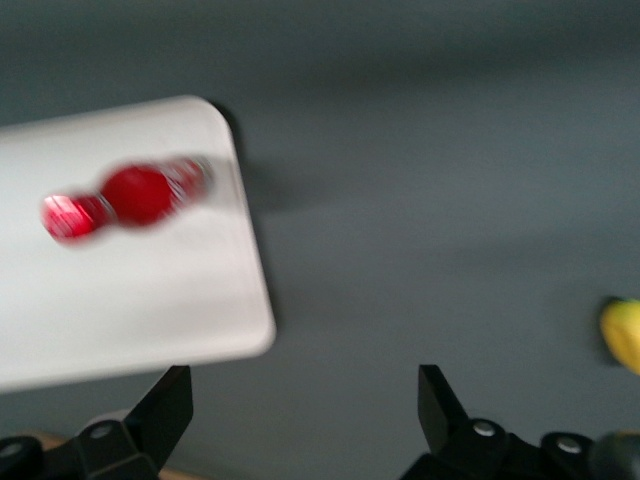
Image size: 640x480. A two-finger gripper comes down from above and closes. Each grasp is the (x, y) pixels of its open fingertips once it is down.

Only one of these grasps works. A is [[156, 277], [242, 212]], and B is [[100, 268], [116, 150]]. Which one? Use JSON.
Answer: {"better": "B", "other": "misses"}

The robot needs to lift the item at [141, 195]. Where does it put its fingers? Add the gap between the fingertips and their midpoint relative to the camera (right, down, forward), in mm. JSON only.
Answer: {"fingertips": [[92, 165], [131, 242]], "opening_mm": 49, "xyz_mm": [-124, -21, 225]}

